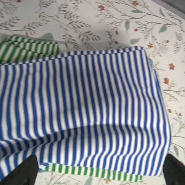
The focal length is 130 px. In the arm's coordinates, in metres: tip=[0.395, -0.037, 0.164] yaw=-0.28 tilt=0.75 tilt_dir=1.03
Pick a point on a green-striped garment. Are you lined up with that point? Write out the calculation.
Green-striped garment: at (28, 48)
Where the gripper would land, going straight down: (86, 145)
Gap right in the picture ≈ -0.099 m
Gap up in the picture ≈ 0.145 m
Picture right, in the arm's axes = (cos(yaw), sin(yaw)) = (cos(-0.28), sin(-0.28)) = (0.961, -0.276)
Picture up, in the arm's axes = (-sin(yaw), cos(yaw)) = (0.276, 0.961)
Move = gap right × picture right + gap up × picture up = -0.099 × (0.961, -0.276) + 0.145 × (0.276, 0.961) = (-0.055, 0.167) m
Goal = tip + move = (0.395, -0.037) + (-0.055, 0.167) = (0.340, 0.130) m
Length of the move = √((-0.055)² + 0.167²) = 0.176 m
Lined up (within 0.02 m)? 0.176 ≥ 0.02, so no
